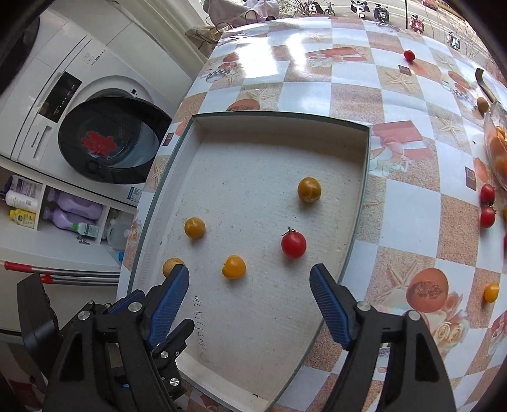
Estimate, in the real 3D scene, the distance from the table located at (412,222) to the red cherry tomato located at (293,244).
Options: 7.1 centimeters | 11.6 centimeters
11.6 centimeters
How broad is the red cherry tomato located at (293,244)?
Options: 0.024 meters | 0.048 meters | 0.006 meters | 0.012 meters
0.024 meters
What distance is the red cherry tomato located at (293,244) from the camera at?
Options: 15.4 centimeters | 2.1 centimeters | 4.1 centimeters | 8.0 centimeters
15.4 centimeters
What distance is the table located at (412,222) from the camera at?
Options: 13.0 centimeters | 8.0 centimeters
13.0 centimeters
